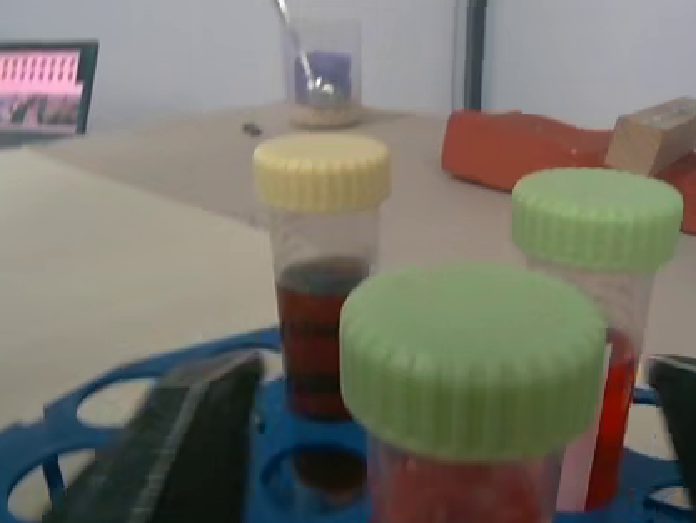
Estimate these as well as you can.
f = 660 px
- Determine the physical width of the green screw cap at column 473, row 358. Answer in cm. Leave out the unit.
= 3.3
